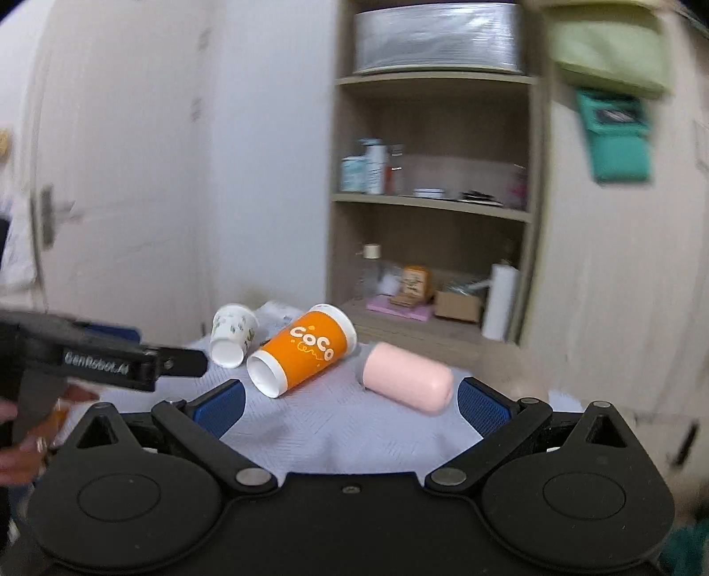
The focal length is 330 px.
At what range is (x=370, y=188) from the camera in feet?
2.528

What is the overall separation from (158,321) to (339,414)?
1.271 metres

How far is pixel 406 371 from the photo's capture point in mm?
371

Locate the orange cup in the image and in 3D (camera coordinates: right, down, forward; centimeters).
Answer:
[305, 349], at (-5.4, 5.2, 40.0)

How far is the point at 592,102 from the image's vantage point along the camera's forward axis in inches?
14.47

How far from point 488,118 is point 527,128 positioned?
0.396ft

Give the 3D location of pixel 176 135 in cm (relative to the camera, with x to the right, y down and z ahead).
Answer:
(-74.5, -73.8, 113.6)

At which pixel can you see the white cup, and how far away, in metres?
(230, 332), 0.435 metres

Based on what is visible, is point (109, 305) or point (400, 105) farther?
point (109, 305)

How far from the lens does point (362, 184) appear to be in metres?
0.763

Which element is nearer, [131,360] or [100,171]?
[131,360]

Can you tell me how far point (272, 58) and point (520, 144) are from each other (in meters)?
1.054

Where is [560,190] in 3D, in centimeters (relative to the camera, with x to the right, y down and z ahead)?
(38.4, -21.3, 48.6)

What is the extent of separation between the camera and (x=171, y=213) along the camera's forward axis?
1.244 m

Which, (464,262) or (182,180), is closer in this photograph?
(464,262)

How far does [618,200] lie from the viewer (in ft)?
1.411

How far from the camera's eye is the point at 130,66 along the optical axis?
2.614ft

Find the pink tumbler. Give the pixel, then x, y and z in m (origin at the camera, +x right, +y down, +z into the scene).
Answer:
(408, 371), at (0.067, 0.074, 0.369)

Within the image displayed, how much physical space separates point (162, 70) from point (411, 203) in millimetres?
1207

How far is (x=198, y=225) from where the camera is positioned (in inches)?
54.94
